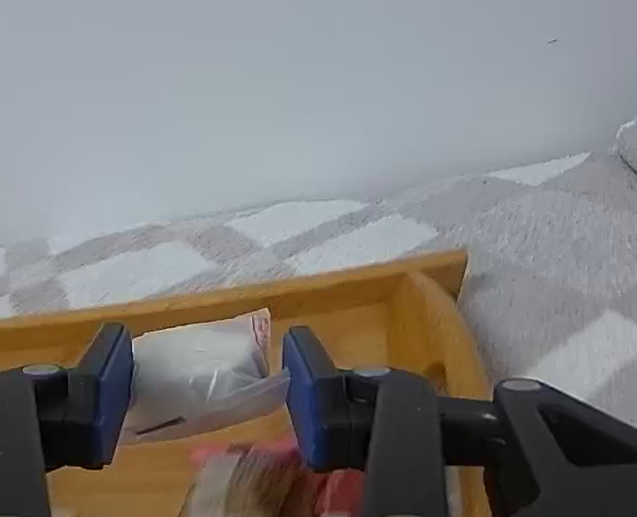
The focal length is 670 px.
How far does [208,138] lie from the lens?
0.52 m

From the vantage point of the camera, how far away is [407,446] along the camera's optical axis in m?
0.08

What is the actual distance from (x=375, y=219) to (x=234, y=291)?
15.1cm

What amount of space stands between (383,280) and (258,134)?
228 millimetres

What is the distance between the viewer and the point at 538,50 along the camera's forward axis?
0.46 m

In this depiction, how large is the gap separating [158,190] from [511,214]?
285 millimetres

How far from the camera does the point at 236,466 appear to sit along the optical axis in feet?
0.75

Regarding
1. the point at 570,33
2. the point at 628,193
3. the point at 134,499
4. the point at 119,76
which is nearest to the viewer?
the point at 134,499

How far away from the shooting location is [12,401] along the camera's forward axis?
3.27 inches

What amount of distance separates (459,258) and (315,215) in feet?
0.61

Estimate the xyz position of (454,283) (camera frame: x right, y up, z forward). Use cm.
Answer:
(6.5, -1.3, 32.4)

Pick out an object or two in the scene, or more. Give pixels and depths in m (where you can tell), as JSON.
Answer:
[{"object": "white clear-wrapped snack", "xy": [203, 369]}, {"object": "peanut-style packet", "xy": [242, 484], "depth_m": 0.220}]

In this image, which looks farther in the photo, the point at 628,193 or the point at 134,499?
the point at 628,193

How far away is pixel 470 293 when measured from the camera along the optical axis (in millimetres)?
347

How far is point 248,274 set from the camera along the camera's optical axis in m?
0.42

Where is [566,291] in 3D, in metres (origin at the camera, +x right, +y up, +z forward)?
(0.125, -0.019, 0.329)

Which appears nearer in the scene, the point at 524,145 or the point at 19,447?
the point at 19,447

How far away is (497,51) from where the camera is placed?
46.8 centimetres
